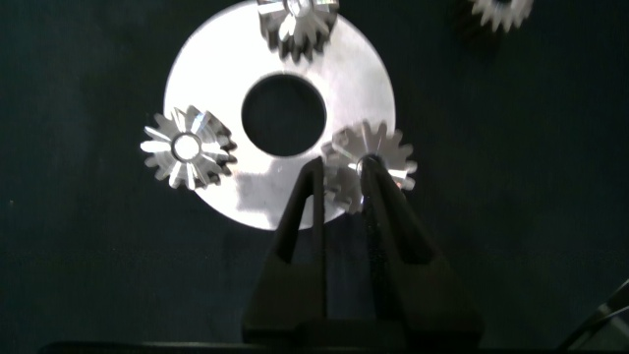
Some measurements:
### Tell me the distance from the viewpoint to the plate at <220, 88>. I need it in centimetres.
Roughly 18.4 centimetres.

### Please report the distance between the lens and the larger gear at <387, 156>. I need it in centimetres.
Its depth is about 14.1 centimetres.

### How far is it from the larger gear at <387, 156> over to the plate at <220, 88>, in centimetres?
About 10.5 centimetres apart.

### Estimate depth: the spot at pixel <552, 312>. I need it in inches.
I'd say 9.1 inches.

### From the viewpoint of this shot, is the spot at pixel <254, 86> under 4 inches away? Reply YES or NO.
NO

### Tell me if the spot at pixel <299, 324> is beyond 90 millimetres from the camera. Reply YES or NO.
NO

